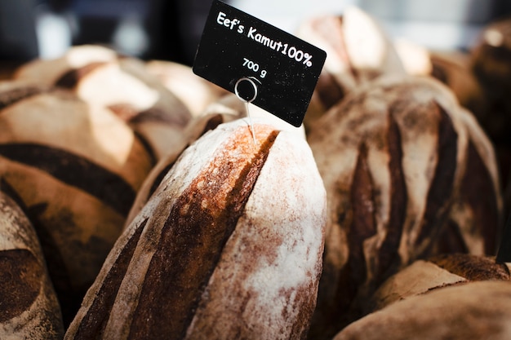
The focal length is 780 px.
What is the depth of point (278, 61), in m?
0.508
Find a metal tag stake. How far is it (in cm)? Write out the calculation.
Pixel: (247, 101)
Edges: (243, 77), (254, 144)
Span in pixels = sqrt((254 - 243)**2 + (144 - 77)**2) = 68 px
Real span ~ 4.5 cm
Distance = focal length * real span / span in pixels = 780 * 4.5 / 68 = 51.6 cm
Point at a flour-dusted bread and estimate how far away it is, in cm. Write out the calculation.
Pixel: (197, 130)
Edges: (126, 222), (258, 108)
Span in pixels = sqrt((258 - 126)**2 + (222 - 108)**2) = 174 px
Real span ~ 12.9 cm
Distance = focal length * real span / span in pixels = 780 * 12.9 / 174 = 57.8 cm
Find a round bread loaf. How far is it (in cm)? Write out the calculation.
Pixel: (116, 90)
Edges: (28, 63), (184, 125)
Span in pixels = sqrt((184 - 28)**2 + (125 - 63)**2) = 168 px
Real span ~ 15.9 cm
Distance = focal length * real span / span in pixels = 780 * 15.9 / 168 = 73.8 cm
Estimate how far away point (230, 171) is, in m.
0.487
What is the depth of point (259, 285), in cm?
45.2
